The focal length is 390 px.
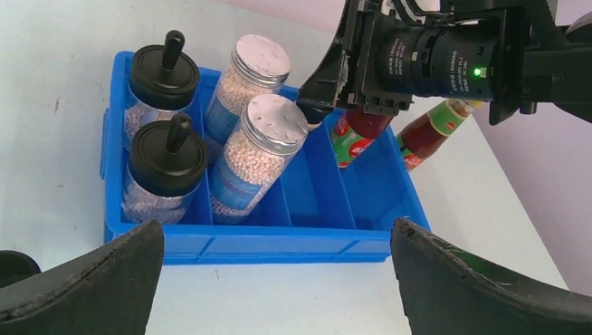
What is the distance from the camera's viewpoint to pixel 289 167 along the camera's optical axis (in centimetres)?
51.4

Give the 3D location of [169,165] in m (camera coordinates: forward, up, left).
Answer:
(0.301, 0.002, 0.099)

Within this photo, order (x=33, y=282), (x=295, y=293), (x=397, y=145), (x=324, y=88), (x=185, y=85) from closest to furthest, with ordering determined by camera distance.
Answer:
(x=33, y=282) < (x=185, y=85) < (x=324, y=88) < (x=295, y=293) < (x=397, y=145)

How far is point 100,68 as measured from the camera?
1.520 ft

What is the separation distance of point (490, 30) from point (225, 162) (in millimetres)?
231

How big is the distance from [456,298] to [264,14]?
676 mm

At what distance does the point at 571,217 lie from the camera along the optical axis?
2.414 feet

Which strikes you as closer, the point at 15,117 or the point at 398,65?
the point at 398,65

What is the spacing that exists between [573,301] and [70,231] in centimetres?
37.8

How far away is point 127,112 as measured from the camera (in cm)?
36.1

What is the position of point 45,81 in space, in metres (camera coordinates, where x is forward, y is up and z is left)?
(0.418, 0.095, 0.276)

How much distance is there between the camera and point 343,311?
1.436 feet

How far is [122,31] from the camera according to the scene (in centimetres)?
51.3

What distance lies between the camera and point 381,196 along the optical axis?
1.682 ft

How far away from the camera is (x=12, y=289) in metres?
0.081

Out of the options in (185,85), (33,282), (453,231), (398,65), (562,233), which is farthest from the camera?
(562,233)

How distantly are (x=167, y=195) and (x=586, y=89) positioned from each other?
0.966 feet

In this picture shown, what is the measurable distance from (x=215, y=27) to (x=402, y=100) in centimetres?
35.4

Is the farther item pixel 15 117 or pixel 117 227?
pixel 15 117

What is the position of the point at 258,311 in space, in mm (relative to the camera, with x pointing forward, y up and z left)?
(390, -147, 39)

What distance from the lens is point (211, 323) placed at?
14.20 inches

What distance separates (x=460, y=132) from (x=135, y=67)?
65.2cm
